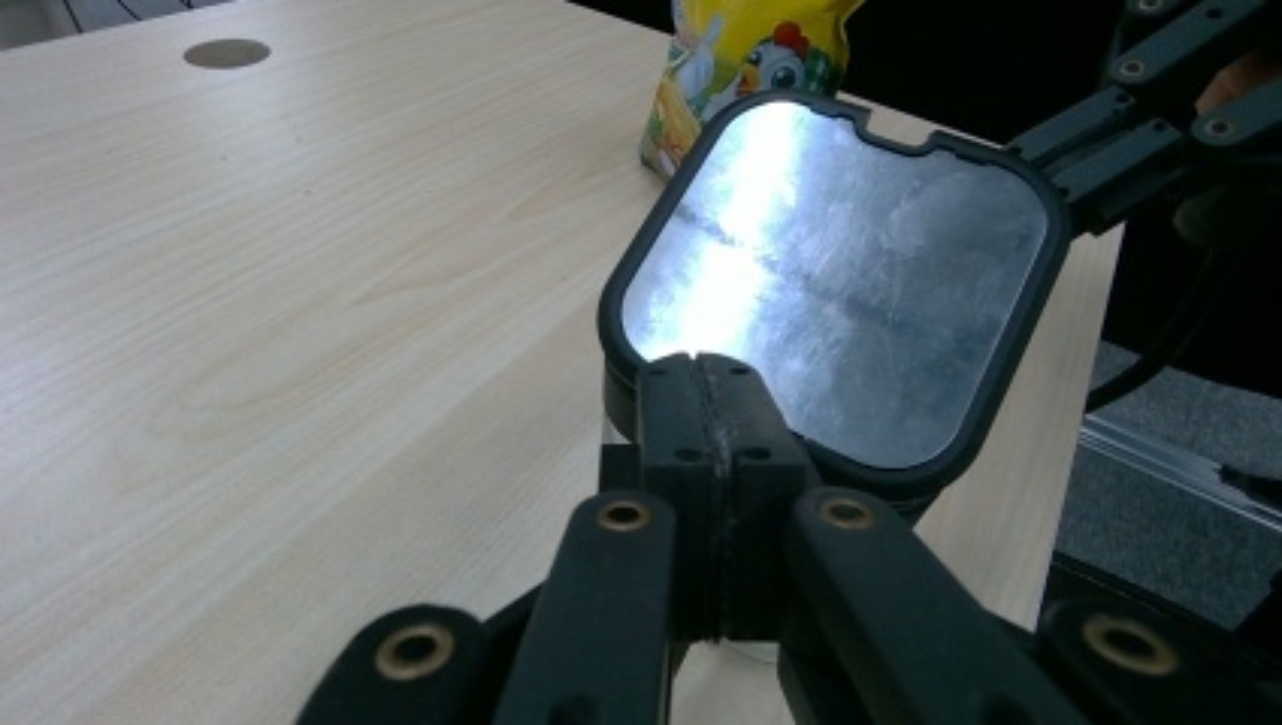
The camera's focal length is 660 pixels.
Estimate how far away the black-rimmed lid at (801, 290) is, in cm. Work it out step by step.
Physical size: about 7.8 cm
Opposite edges: (635, 239), (1019, 357)
Apparent size = sqrt((1019 - 635)^2 + (357 - 239)^2) = 402 px
Depth = focal length * physical size / apparent size = 660 * 7.8 / 402 = 12.8 cm
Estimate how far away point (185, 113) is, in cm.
35.7
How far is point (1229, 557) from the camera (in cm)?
79.4
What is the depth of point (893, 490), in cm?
9.8
